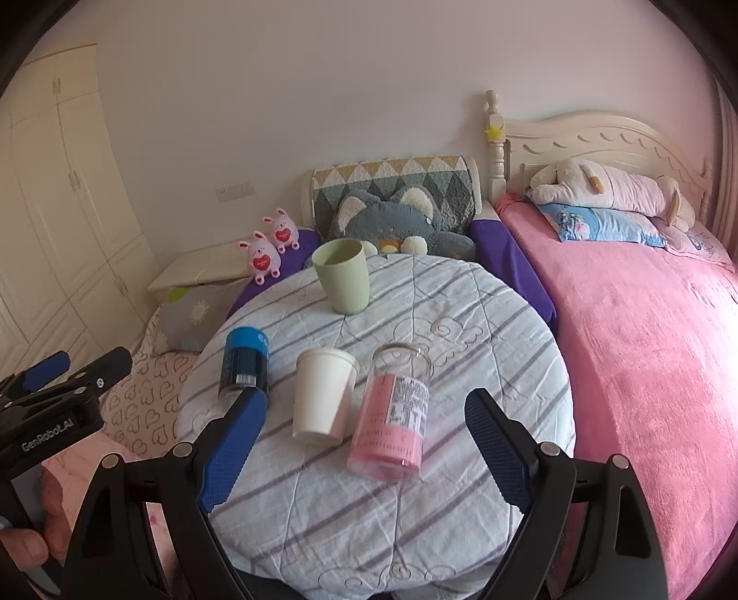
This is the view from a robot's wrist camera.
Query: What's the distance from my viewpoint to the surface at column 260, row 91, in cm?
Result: Approximately 98.5 centimeters.
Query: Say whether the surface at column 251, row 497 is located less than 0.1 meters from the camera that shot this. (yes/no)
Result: No.
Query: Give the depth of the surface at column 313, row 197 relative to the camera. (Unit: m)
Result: Approximately 1.146 meters.
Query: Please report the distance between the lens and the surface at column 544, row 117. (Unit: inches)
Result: Approximately 33.8 inches.
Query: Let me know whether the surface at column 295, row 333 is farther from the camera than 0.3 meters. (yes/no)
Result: Yes.
